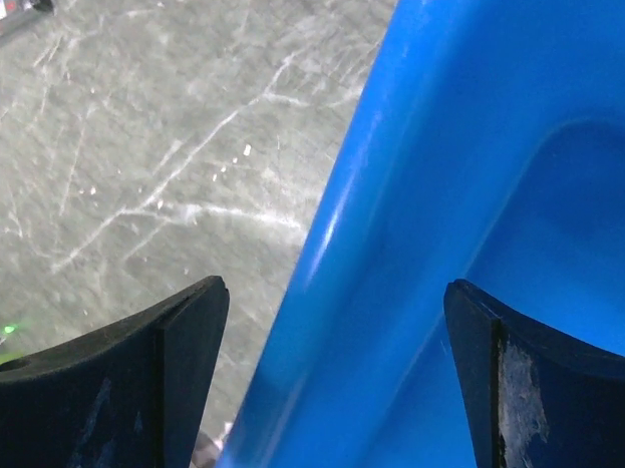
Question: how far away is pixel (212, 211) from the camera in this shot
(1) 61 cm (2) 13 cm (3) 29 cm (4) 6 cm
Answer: 3

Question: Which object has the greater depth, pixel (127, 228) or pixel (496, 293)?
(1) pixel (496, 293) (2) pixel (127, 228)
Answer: 2

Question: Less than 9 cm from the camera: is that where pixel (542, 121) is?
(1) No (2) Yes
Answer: 1

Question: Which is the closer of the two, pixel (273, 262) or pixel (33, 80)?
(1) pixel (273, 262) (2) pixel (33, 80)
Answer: 1

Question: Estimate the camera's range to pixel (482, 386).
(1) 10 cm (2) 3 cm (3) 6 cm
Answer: 1

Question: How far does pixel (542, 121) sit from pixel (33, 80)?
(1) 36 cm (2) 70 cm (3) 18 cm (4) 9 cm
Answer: 1

